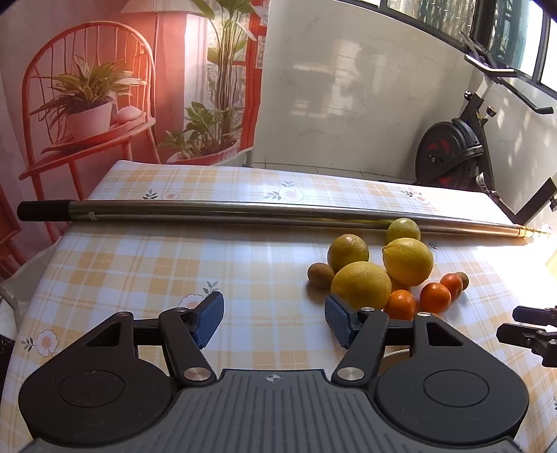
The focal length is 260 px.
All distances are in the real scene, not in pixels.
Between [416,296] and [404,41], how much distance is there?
4.626 feet

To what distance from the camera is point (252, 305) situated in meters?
0.25

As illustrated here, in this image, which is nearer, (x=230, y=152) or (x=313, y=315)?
(x=313, y=315)

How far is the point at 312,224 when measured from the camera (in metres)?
0.33

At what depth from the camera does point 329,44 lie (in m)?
1.01

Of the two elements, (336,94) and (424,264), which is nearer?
(424,264)

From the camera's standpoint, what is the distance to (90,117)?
525 millimetres

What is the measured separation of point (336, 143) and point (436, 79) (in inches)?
30.21

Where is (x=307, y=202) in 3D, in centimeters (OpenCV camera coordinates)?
(5.0, -4.9, 38.6)

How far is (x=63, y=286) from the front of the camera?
8.57 inches

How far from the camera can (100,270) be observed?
0.24 m

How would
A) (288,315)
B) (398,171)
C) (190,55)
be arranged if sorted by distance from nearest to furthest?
(288,315) < (190,55) < (398,171)

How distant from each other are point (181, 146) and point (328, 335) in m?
0.85

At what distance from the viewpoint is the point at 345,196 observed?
41.4cm

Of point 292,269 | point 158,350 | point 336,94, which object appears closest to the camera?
point 158,350

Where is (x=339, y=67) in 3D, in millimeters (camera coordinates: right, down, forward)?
(336, -860, 1098)

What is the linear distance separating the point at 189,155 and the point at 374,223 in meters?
0.78

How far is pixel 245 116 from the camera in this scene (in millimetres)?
1017

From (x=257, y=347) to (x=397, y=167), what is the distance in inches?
63.93

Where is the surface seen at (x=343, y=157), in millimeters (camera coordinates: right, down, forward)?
(412, -467, 1470)

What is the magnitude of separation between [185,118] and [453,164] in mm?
1213

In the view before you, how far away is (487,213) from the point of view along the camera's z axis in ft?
1.52

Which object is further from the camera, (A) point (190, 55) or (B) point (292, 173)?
(A) point (190, 55)
